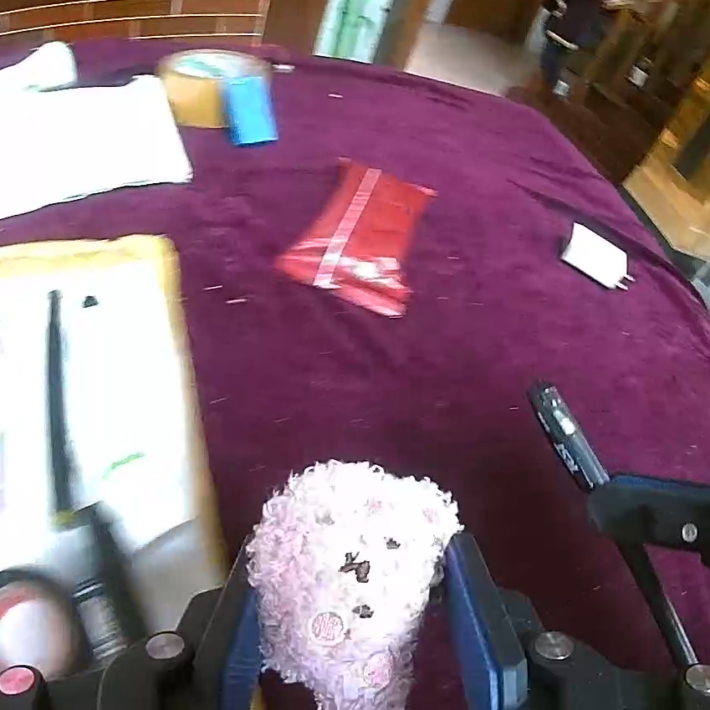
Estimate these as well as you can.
- In this picture, how far from the camera is the purple tablecloth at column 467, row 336? Use centimeters. Tell me briefly.
- Depth: 34.7 cm.
- Tell me how wide the fluffy pink plush toy is. Use centimeters. Tell me briefly.
- Somewhere near 3.9 cm.
- Is it the black pen or the blue box that's farther from the camera? Tell me briefly.
- The blue box is further.
